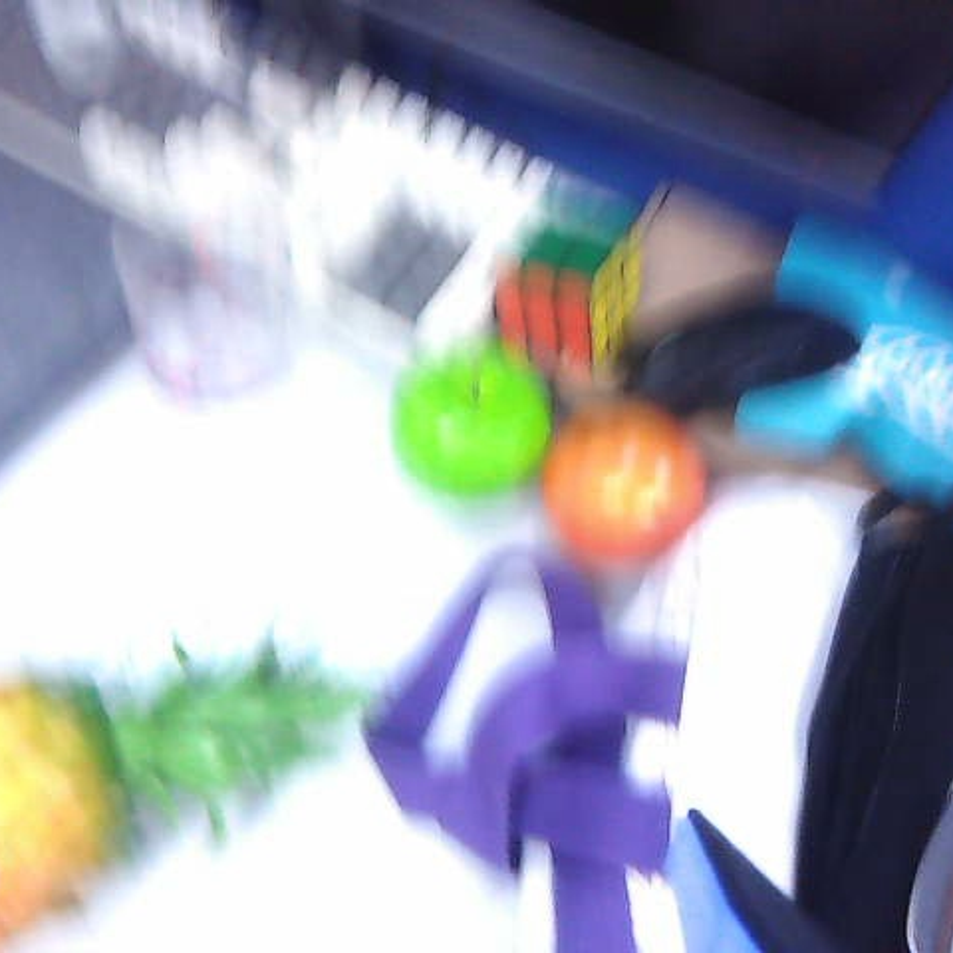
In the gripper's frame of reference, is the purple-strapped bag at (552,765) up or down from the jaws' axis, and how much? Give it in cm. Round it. The gripper should go 20 cm down.
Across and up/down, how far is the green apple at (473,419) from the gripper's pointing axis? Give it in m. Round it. In gripper coordinates, pointing the fingers straight at the green apple at (473,419) calls for a shift of 0.03 m to the right and 0.11 m down.
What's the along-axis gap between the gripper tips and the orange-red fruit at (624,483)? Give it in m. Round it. 0.28 m or so.
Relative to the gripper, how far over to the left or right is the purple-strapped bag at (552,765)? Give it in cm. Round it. Around 6 cm to the right.
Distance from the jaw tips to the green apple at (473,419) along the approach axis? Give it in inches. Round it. The green apple at (473,419): 12 in.
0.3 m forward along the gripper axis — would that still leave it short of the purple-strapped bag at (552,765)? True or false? False.
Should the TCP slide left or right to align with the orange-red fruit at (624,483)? Right.
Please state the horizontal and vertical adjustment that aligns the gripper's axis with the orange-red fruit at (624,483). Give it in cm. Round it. Move the gripper 10 cm to the right and 13 cm down.
